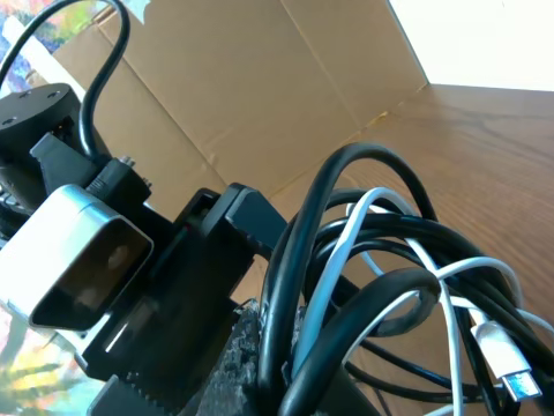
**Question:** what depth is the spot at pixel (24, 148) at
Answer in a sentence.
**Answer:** The spot at pixel (24, 148) appears at a camera distance of 18.2 cm.

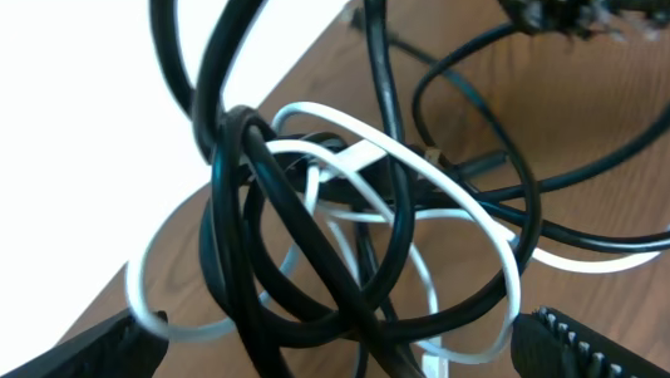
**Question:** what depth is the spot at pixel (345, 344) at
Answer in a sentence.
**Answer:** The spot at pixel (345, 344) appears at a camera distance of 35.2 cm.

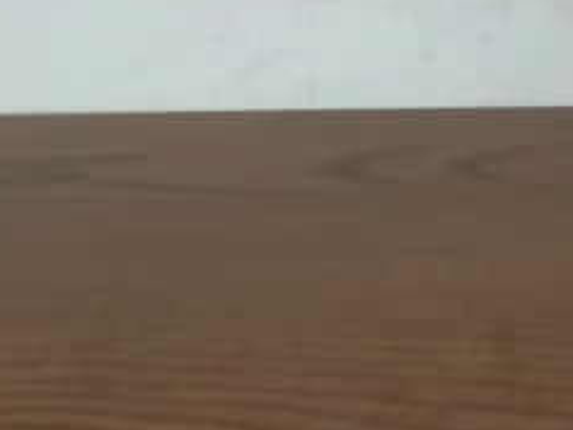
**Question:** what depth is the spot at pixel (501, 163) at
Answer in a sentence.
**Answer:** The spot at pixel (501, 163) appears at a camera distance of 52.1 cm.

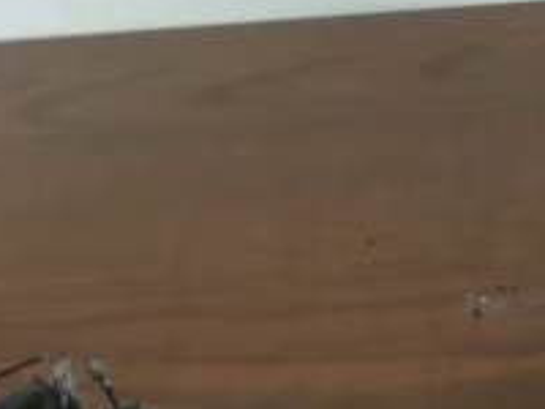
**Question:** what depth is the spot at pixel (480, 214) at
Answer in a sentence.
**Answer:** The spot at pixel (480, 214) appears at a camera distance of 40.4 cm.

